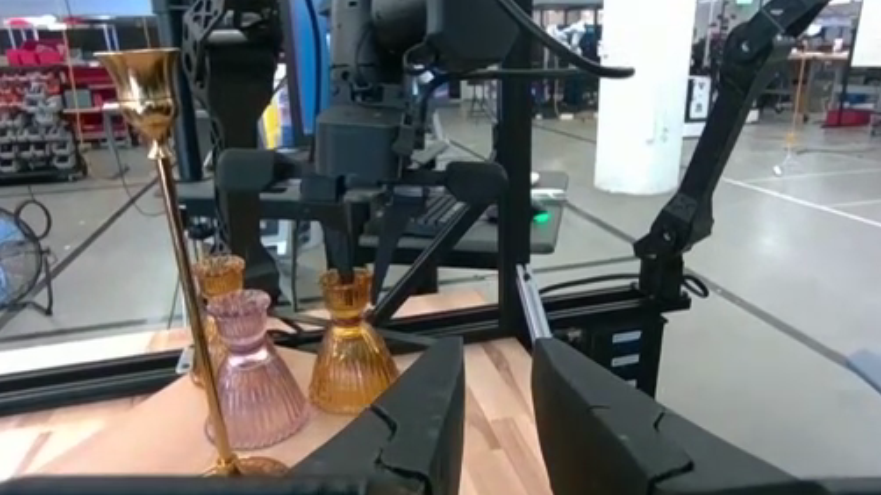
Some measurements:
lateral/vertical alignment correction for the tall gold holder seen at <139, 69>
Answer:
left 0.138 m, then up 0.050 m
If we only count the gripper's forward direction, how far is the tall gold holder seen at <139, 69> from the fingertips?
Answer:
0.149 m
